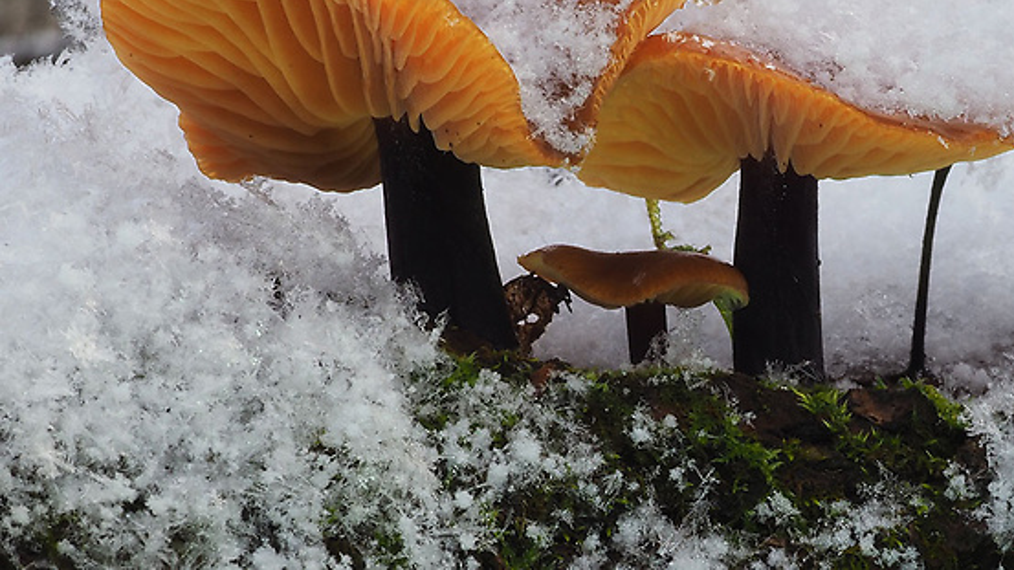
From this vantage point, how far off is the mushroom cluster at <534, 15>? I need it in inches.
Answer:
Maybe 6 in.
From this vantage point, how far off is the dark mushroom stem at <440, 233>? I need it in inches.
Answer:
Maybe 6 in.
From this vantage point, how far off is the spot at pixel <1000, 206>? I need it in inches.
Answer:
Maybe 7 in.
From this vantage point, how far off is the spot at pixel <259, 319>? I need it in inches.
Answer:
Maybe 5 in.
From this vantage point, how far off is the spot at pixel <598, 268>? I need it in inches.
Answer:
Maybe 6 in.
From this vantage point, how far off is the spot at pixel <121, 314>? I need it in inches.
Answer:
Maybe 5 in.
